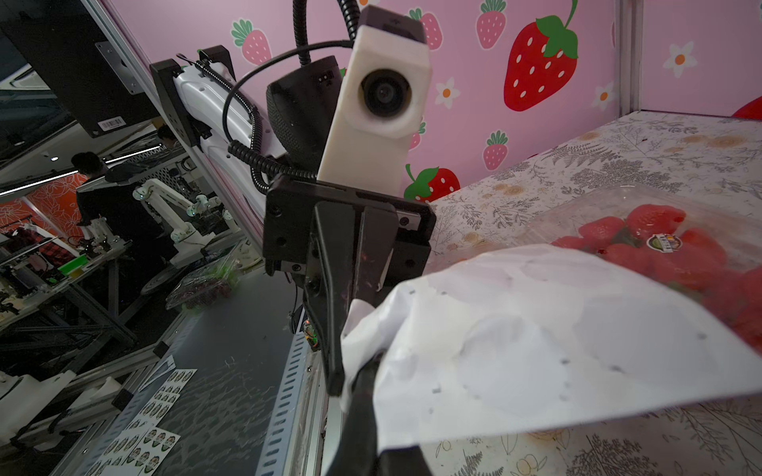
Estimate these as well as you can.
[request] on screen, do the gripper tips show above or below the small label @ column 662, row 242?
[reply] Below
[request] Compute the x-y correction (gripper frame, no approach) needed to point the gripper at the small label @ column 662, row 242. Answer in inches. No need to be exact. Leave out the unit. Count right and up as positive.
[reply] [10, -1]
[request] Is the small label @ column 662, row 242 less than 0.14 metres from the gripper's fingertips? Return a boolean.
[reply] False
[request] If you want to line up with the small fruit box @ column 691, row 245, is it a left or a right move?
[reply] right
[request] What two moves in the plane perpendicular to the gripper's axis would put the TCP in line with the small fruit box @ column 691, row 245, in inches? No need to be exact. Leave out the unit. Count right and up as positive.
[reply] [11, -1]
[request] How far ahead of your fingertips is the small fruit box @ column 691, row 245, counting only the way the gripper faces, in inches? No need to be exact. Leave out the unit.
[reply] 6
